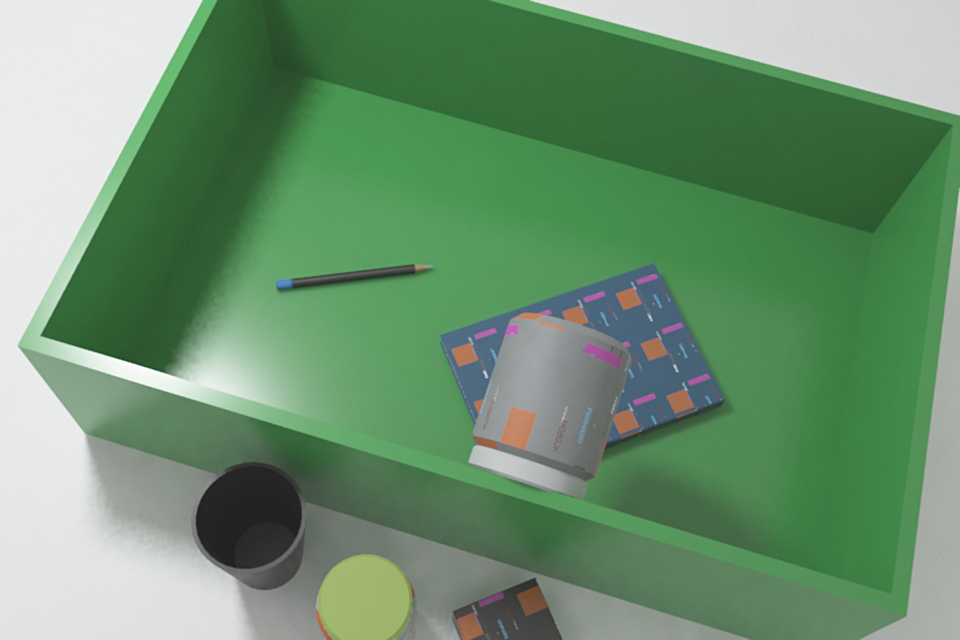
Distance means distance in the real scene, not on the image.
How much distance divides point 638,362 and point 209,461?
1.165ft

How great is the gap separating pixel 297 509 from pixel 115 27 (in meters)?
0.545

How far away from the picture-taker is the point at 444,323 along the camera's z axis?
953 mm

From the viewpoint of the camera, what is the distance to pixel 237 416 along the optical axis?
738 mm

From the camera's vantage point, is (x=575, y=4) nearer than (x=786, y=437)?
No

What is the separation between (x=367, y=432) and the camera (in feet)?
2.974

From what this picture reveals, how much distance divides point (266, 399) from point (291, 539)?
120 mm

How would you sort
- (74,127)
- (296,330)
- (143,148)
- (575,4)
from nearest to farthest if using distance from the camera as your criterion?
1. (143,148)
2. (296,330)
3. (74,127)
4. (575,4)

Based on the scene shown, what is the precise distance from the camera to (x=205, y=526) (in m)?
0.786

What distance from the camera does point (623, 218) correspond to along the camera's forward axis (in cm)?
100.8

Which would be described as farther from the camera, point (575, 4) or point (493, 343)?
point (575, 4)

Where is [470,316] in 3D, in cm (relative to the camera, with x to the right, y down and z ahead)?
(-0.8, -0.3, 95.7)

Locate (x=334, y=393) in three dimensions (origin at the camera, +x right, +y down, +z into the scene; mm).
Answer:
(-120, 60, 920)

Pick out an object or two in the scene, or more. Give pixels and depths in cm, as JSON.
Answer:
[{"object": "jar", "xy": [366, 601], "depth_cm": 75.6}]

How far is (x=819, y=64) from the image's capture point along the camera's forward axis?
1102 millimetres

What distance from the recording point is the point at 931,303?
2.609 ft

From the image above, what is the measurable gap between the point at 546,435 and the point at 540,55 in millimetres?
368

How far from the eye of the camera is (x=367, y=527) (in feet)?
2.872
